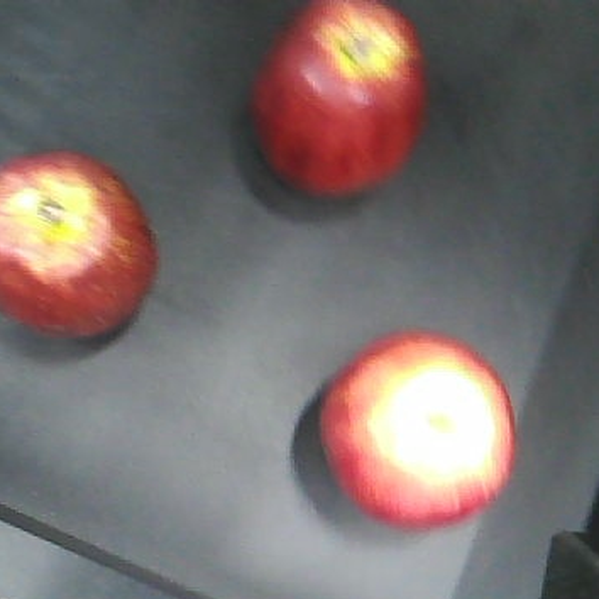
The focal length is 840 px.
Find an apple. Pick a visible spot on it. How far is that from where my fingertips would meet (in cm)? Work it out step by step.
Where the fingertips would meet: pixel (273, 588), depth ≈ 12.0 cm
Apple: pixel (58, 241), depth ≈ 30.3 cm
Forward = object depth − fingertip depth = 30.3 − 12.0 = 18.3 cm
Right of the fingertips ≈ -7.7 cm
Down from the fingertips ≈ -7.9 cm
Distance = √(forward² + right² + down²) = √(18.3² + (-7.7)² + (-7.9)²) = 21.4 cm
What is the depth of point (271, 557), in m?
0.364
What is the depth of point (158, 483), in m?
0.363
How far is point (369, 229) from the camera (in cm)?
39.8
